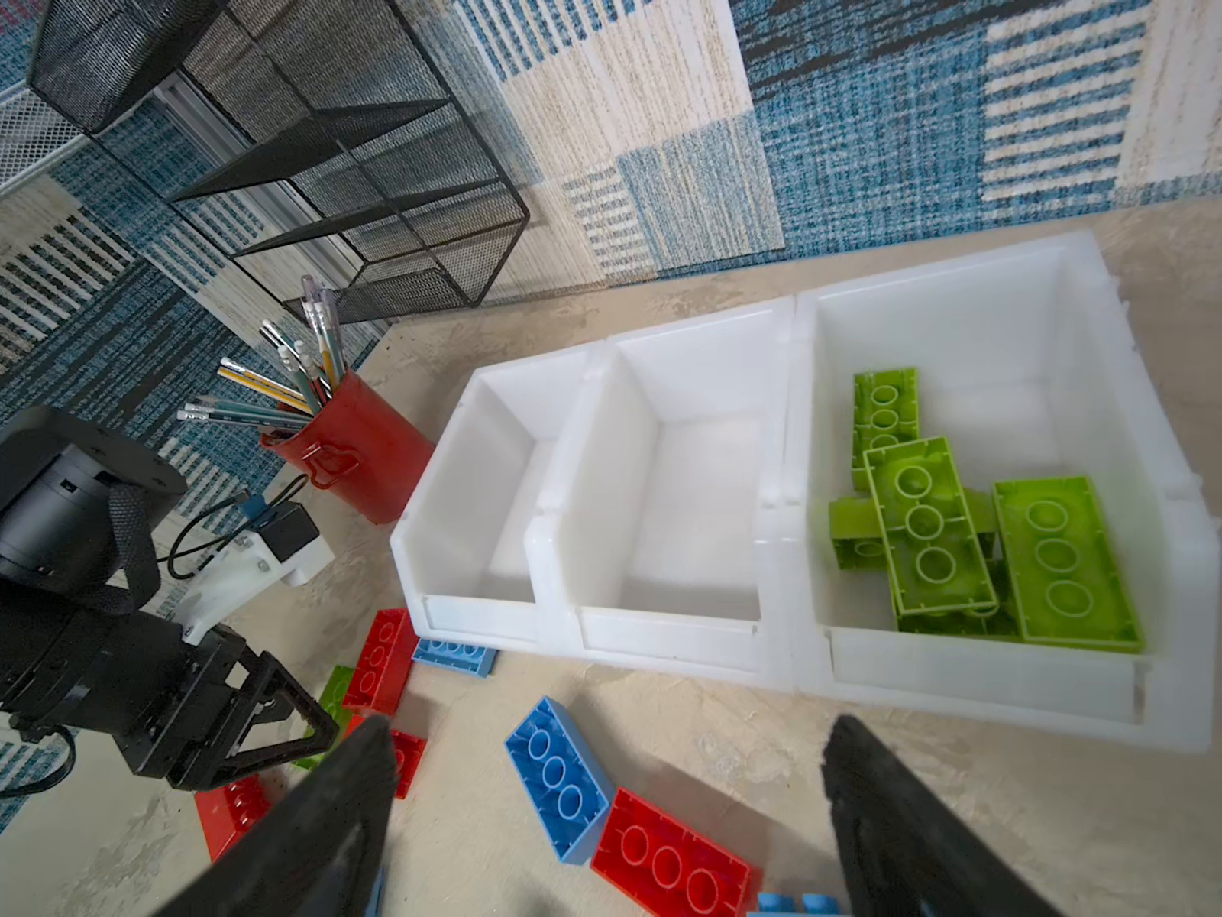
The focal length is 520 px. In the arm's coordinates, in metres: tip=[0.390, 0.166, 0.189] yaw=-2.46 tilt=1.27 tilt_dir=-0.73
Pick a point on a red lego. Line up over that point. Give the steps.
Red lego: pixel (657, 861)
Going straight down, the gripper lands at: (803, 871)
Offset right in the picture: about -0.054 m
Offset up in the picture: about 0.004 m
Picture right, in the arm's axes = (cos(yaw), sin(yaw)) = (cos(-2.46), sin(-2.46)) = (-0.777, -0.630)
Picture up, in the arm's axes = (-sin(yaw), cos(yaw)) = (0.630, -0.777)
Move = offset right * picture right + offset up * picture up = -0.054 * (-0.777, -0.630) + 0.004 * (0.630, -0.777) = (0.044, 0.031) m
New position = tip + move = (0.390, 0.166) + (0.044, 0.031) = (0.434, 0.197) m
Distance to move = sqrt(0.044^2 + 0.031^2) = 0.054 m
Lined up to begin with (within 0.02 m)? 0.054 >= 0.02, so no
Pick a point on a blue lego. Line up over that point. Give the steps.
Blue lego: pixel (570, 791)
Going straight down, the gripper lands at: (803, 871)
Offset right in the picture: about -0.097 m
Offset up in the picture: about 0.033 m
Picture right, in the arm's axes = (cos(yaw), sin(yaw)) = (cos(-2.46), sin(-2.46)) = (-0.777, -0.630)
Picture up, in the arm's axes = (-sin(yaw), cos(yaw)) = (0.630, -0.777)
Move = offset right * picture right + offset up * picture up = -0.097 * (-0.777, -0.630) + 0.033 * (0.630, -0.777) = (0.096, 0.035) m
New position = tip + move = (0.390, 0.166) + (0.096, 0.035) = (0.486, 0.201) m
Distance to move = sqrt(0.096^2 + 0.035^2) = 0.102 m
Lined up to begin with (within 0.02 m)? 0.102 >= 0.02, so no
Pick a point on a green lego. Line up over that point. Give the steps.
Green lego: pixel (932, 549)
Going straight down, the gripper lands at: (803, 871)
Offset right in the picture: about 0.084 m
Offset up in the picture: about 0.084 m
Picture right, in the arm's axes = (cos(yaw), sin(yaw)) = (cos(-2.46), sin(-2.46)) = (-0.777, -0.630)
Picture up, in the arm's axes = (-sin(yaw), cos(yaw)) = (0.630, -0.777)
Move = offset right * picture right + offset up * picture up = 0.084 * (-0.777, -0.630) + 0.084 * (0.630, -0.777) = (-0.012, -0.118) m
New position = tip + move = (0.390, 0.166) + (-0.012, -0.118) = (0.378, 0.048) m
Distance to move = sqrt((-0.012)^2 + (-0.118)^2) = 0.119 m
Lined up to begin with (within 0.02 m)? 0.119 >= 0.02, so no
